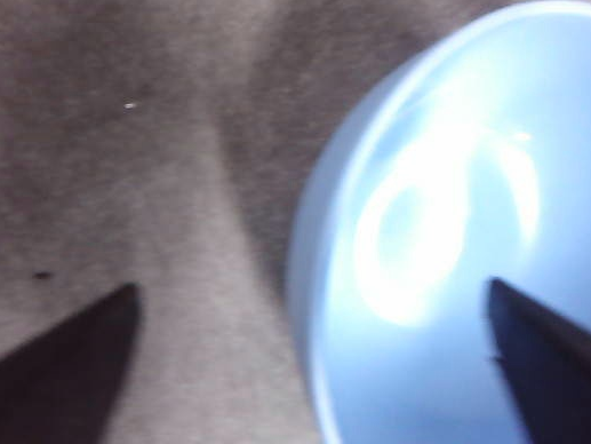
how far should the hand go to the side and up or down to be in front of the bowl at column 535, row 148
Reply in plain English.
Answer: The lateral and vertical move bringing the gripper in line with the bowl at column 535, row 148 is 0.071 m right and 0.018 m up.
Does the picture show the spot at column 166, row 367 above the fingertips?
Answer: No.
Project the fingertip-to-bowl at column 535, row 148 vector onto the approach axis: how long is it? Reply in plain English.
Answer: Measured along the approach axis, the fingertips are short of the bowl at column 535, row 148 by 0.058 m.
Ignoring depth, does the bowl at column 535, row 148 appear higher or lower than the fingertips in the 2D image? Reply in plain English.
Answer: In the 2D image, the bowl at column 535, row 148 appears higher than the fingertips.
